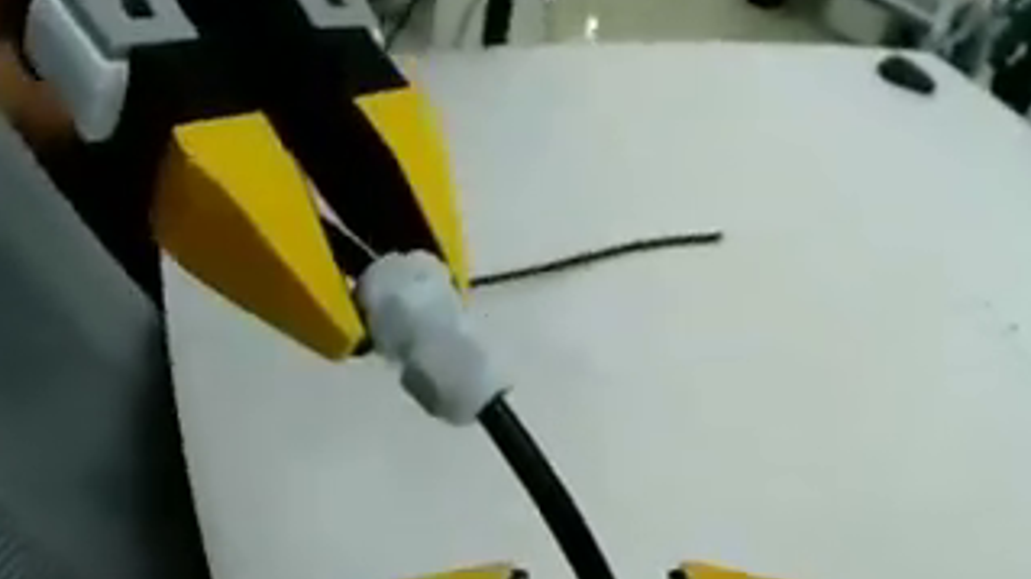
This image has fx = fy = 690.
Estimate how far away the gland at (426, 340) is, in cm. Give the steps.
Physical span ~ 3.4 cm
Endpoints: (382, 256), (470, 422)
Apparent span = sqrt((470 - 382)**2 + (422 - 256)**2) = 188 px
Distance from the camera = focal length * physical span / apparent span = 690 * 3.4 / 188 = 12.5 cm
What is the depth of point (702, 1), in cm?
354.3
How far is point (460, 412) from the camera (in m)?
0.118
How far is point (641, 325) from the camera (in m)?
0.425
